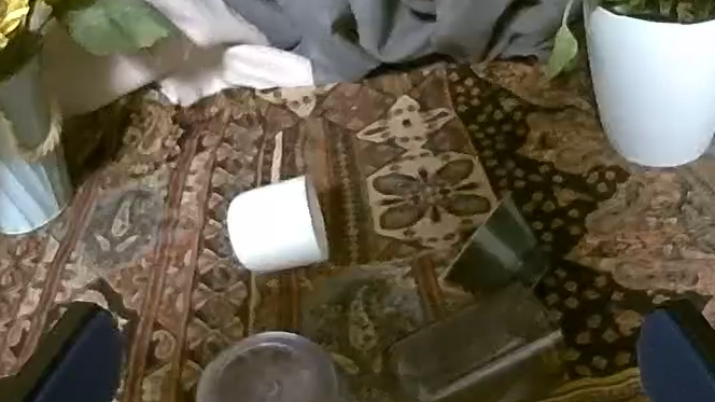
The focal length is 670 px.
> If the white cylindrical cup at (x=276, y=223) should be pushed toward the dark tapered cup at (x=502, y=245), do the fingers go on its left or right side in the camera image?
left
> Someone faces the lens and wants the dark tapered cup at (x=502, y=245). Starting from the white cylindrical cup at (x=276, y=223), which way should they reach, their left or right?
left
